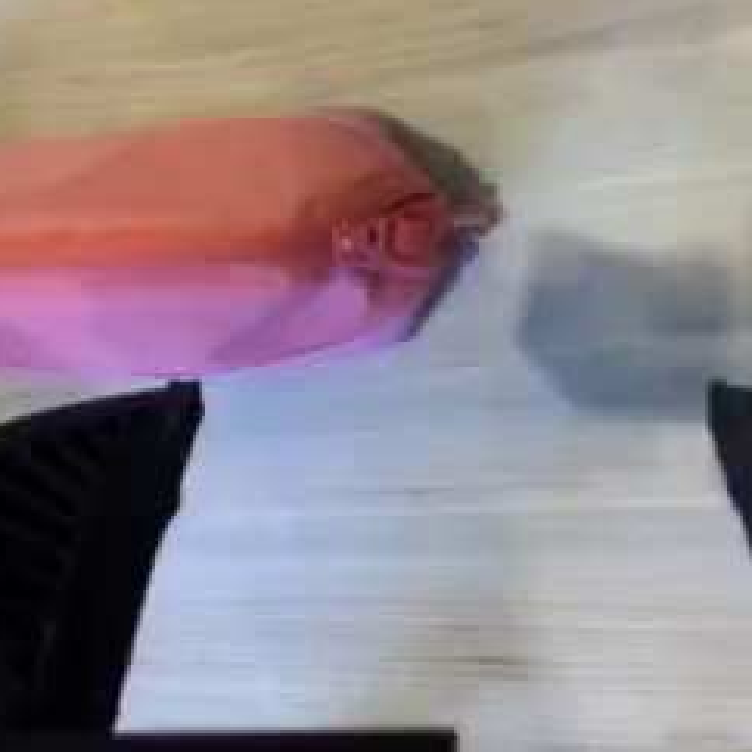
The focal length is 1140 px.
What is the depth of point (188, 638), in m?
0.44
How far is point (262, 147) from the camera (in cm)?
33.1
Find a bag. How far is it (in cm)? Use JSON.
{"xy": [191, 250], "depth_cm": 30.2}
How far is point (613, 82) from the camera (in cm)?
35.1
